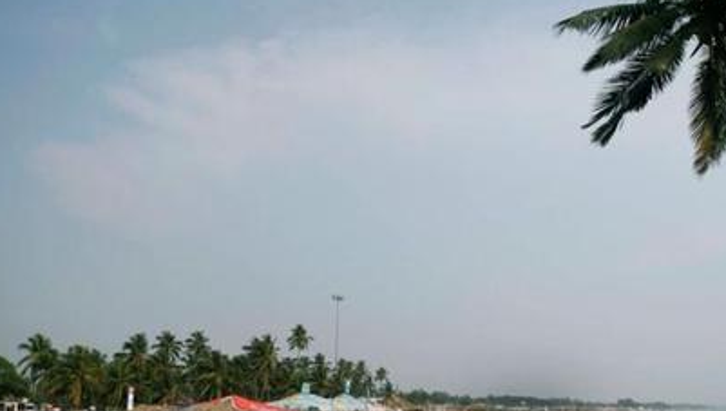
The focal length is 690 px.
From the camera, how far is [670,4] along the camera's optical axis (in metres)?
11.9

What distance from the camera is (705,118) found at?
40.7 ft

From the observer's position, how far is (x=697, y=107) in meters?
12.5

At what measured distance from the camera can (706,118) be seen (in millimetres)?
12386

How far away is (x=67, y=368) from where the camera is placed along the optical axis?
235ft

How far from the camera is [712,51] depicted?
39.0ft

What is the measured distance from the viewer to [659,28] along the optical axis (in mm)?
11619

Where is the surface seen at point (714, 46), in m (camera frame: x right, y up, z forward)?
(6.12, 2.78, 11.80)

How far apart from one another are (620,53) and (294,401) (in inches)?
1908

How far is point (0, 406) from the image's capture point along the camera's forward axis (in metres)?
69.2

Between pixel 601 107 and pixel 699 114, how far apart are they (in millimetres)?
2025

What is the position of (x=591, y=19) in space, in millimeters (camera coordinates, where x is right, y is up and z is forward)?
(4086, 3338, 12153)

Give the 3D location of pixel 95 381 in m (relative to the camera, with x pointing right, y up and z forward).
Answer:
(-28.09, -18.40, 73.54)

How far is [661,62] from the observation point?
445 inches
